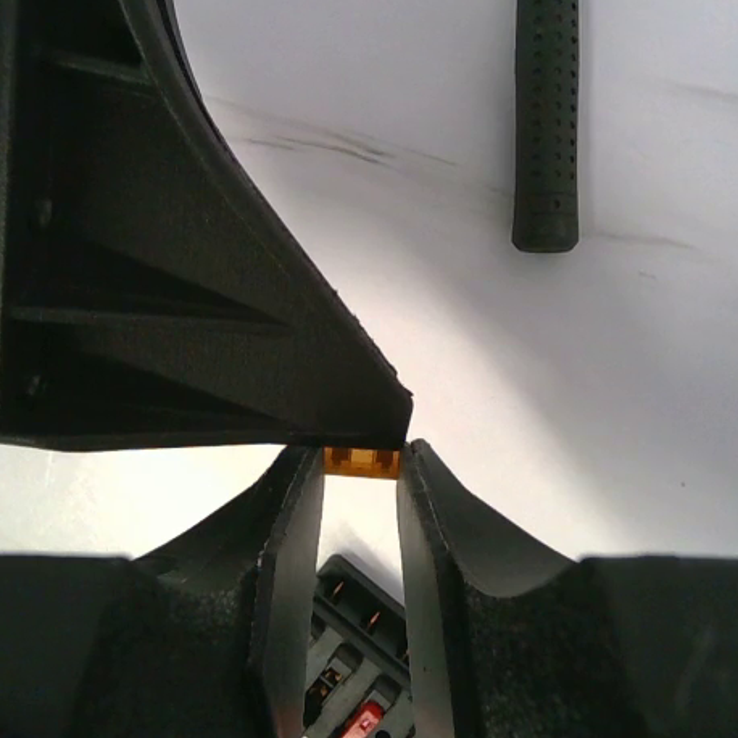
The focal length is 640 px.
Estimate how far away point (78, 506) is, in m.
0.247
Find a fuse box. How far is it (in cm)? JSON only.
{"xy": [360, 661], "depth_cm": 19.8}
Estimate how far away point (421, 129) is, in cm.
21.6
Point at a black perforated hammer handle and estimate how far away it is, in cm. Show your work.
Pixel: (545, 121)
Endpoints: (516, 118), (577, 118)
Size in pixels = 577 − 516 = 61 px
Physical size ≈ 1.9 cm
Distance = focal length × physical size ÷ size in pixels = 640 × 1.9 ÷ 61 = 19.9 cm
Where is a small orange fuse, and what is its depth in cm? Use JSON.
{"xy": [364, 461], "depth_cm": 14.8}
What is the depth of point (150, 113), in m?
0.104
